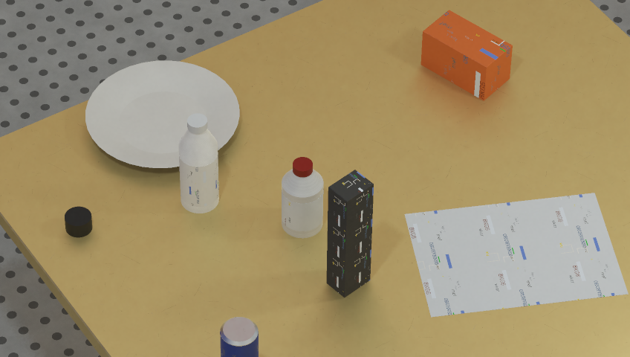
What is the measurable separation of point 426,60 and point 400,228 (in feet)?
1.18

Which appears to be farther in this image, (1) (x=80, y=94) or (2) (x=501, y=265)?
(1) (x=80, y=94)

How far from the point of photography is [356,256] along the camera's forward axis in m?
3.67

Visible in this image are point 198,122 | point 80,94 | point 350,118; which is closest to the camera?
point 198,122

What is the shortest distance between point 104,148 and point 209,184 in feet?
0.67

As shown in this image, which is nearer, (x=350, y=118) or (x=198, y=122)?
(x=198, y=122)

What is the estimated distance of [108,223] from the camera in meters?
3.81

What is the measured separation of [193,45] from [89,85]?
0.767 feet

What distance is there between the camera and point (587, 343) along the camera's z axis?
365.0 cm

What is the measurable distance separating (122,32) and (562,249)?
1558mm

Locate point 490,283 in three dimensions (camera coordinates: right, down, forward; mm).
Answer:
(260, 156, 3729)

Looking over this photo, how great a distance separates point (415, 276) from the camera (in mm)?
3739

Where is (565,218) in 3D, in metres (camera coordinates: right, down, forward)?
(0.381, 0.060, 3.824)

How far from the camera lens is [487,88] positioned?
3.99m

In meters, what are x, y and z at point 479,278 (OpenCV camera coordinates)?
(0.244, 0.148, 3.736)

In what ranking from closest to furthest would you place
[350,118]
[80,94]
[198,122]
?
[198,122] < [350,118] < [80,94]

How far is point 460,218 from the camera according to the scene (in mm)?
3822

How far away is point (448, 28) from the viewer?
13.157 feet

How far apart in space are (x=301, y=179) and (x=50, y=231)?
0.39 m

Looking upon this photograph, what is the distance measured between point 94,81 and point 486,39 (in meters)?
1.21

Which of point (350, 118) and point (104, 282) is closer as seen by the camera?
point (104, 282)

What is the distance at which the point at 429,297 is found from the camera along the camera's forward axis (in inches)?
146.05

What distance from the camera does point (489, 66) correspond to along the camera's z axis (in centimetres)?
395.7
